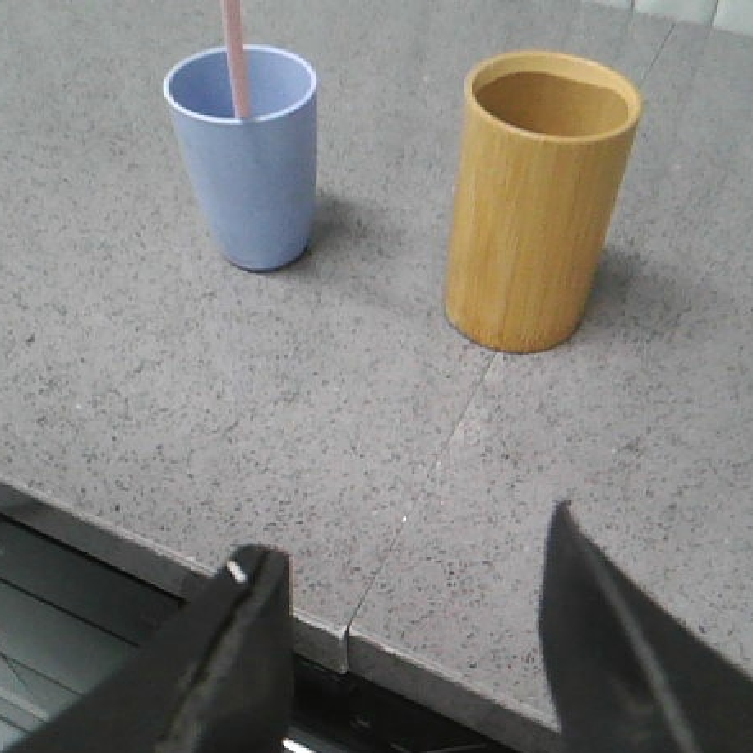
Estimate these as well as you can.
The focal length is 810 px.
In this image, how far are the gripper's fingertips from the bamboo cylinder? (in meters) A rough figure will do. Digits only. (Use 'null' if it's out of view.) 0.33
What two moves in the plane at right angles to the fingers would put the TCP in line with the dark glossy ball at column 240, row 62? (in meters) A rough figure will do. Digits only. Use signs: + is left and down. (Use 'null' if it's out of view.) null
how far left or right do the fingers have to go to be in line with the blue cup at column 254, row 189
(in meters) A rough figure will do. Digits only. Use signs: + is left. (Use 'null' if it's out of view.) 0.08
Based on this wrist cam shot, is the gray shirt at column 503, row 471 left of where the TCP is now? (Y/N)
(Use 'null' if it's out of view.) null
